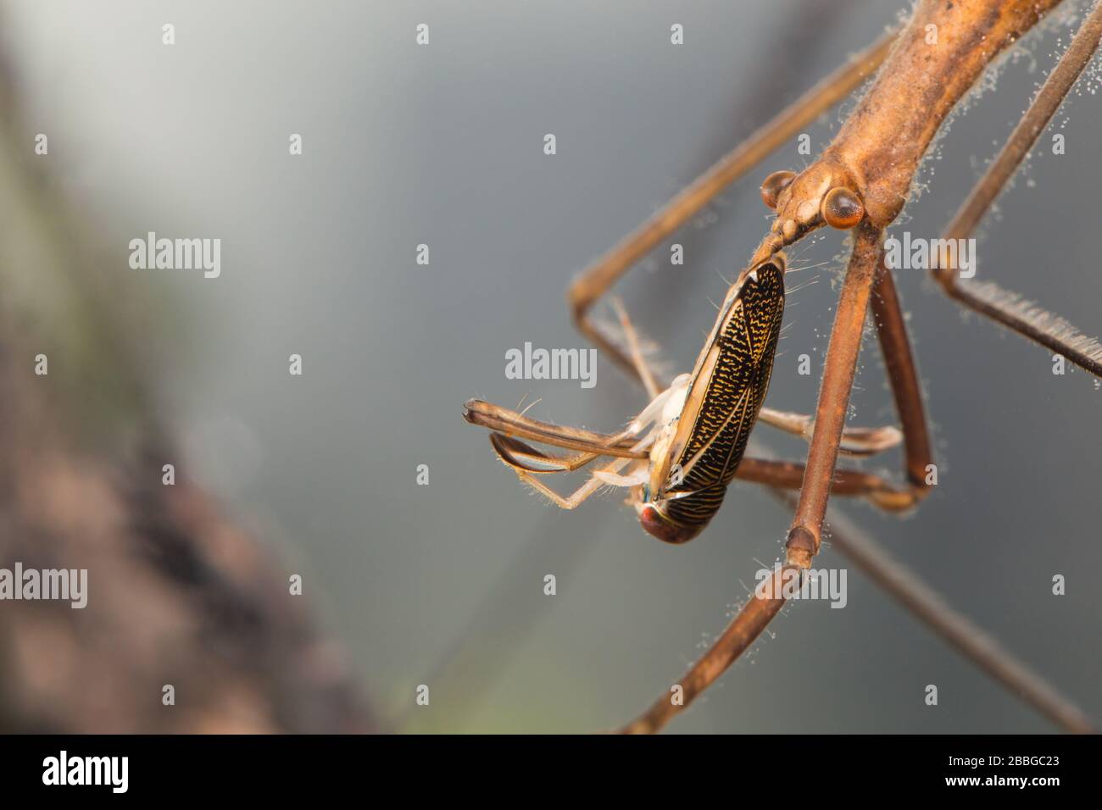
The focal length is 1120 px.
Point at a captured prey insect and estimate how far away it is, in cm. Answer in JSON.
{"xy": [689, 424], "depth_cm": 3.2}
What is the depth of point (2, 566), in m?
0.045
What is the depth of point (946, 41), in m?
0.034
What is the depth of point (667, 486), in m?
0.033
